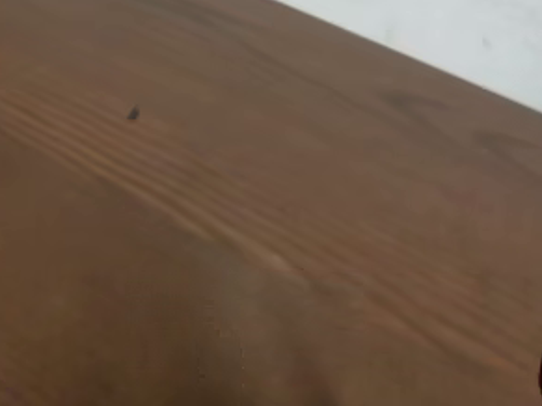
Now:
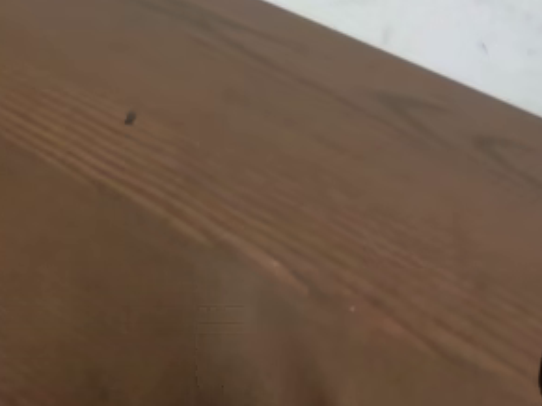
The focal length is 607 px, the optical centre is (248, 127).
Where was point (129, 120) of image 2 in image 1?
[132, 116]
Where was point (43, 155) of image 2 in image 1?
[48, 151]
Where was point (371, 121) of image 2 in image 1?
[374, 118]
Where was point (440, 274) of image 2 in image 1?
[442, 270]
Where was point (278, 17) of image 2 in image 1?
[281, 14]
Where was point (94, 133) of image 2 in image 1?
[97, 129]
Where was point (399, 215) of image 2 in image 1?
[402, 211]
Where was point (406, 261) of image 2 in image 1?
[409, 257]
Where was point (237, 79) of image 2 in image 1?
[240, 75]
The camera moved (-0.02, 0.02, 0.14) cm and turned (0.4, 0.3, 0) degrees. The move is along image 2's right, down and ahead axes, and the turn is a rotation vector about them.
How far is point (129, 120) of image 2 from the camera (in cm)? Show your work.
Same point in image 1: (132, 116)
Lens distortion: small
Corrected for the turn = (132, 116) rotated by (-0.4, -0.3, 0) degrees = (129, 120)
Disparity in x = 129 - 129 = 0 px, too small to triangulate
Estimated depth ~ 41.1 cm
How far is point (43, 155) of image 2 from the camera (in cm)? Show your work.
Same point in image 1: (48, 151)
Lens distortion: small
Corrected for the turn = (48, 151) rotated by (-0.4, -0.3, 0) degrees = (44, 155)
Disparity in x = 44 - 43 = 1 px, too small to triangulate
Estimated depth ~ 36.1 cm
